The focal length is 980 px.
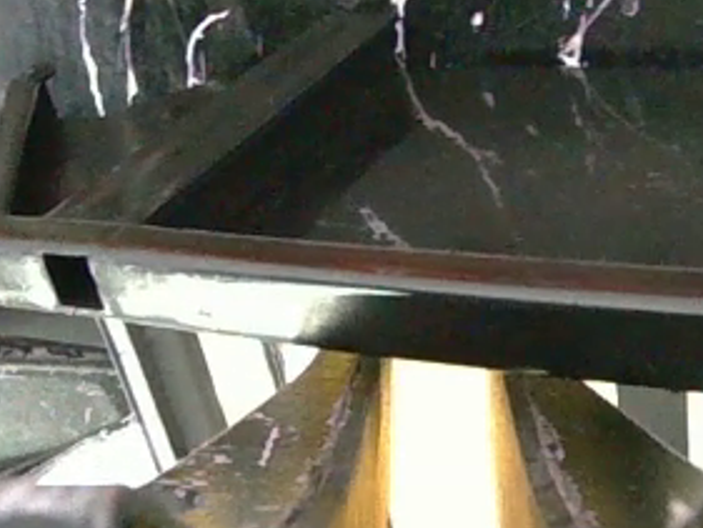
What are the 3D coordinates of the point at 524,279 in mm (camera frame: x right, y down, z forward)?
(16, 1, 92)

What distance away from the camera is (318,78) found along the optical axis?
144 millimetres

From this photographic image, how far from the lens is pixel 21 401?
0.644ft

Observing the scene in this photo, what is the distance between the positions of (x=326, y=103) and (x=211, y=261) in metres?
0.047

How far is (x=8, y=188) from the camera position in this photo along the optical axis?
0.416 feet

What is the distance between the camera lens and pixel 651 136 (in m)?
0.127

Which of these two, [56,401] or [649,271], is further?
[56,401]

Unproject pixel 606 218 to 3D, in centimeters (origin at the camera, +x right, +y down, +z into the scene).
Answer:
(2.9, -0.5, 11.0)

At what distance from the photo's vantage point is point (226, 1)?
178 mm

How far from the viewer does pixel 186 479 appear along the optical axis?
0.084m

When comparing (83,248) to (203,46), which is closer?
(83,248)

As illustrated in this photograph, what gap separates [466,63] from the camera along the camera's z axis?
16.3 cm

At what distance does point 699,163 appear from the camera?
0.385 ft

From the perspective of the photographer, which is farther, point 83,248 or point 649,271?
point 83,248

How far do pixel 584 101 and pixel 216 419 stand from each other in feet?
0.284

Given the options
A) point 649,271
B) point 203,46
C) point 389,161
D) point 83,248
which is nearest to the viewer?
point 649,271

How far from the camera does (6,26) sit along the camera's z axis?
8.12 inches

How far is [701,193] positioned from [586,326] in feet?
0.102

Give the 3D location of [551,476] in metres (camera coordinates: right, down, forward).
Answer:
(0.017, 0.018, 0.083)

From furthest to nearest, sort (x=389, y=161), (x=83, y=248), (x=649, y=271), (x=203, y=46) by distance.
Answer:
(x=203, y=46) → (x=389, y=161) → (x=83, y=248) → (x=649, y=271)

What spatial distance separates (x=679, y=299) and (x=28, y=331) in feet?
0.541

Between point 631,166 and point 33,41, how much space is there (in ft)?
0.443

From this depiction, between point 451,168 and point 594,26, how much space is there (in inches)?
1.56
